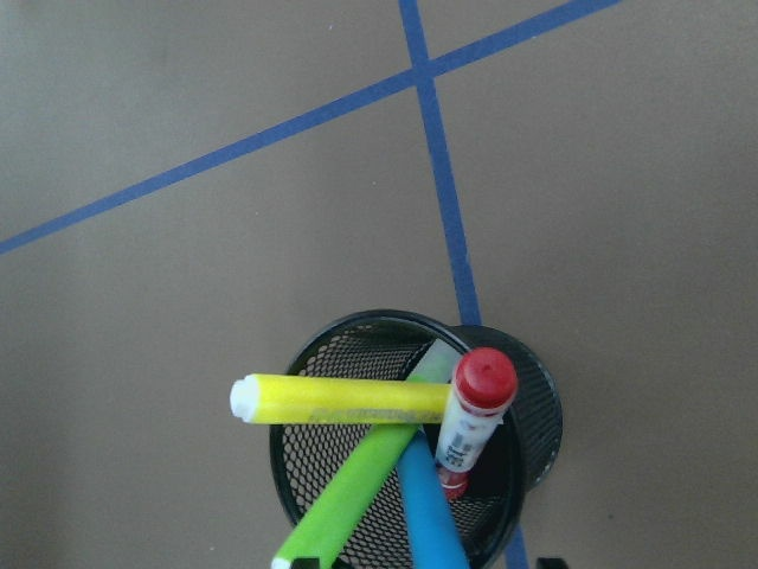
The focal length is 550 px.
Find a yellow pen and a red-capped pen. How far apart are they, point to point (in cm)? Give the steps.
Yellow pen: at (339, 401), depth ≈ 16.5 cm
Red-capped pen: at (474, 409), depth ≈ 15.1 cm
Offset across the image ≈ 3.8 cm
Depth offset = 16.5 - 15.1 = 1.4 cm
Total distance = √(offset across the image² + depth offset²) = √(3.8² + 1.4²) = 4.0 cm
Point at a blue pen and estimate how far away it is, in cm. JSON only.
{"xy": [430, 512], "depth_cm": 15.3}
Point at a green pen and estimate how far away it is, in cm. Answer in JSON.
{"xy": [354, 492], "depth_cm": 16.0}
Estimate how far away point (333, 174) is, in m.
0.31
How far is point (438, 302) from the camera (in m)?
0.27
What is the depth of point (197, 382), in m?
0.34
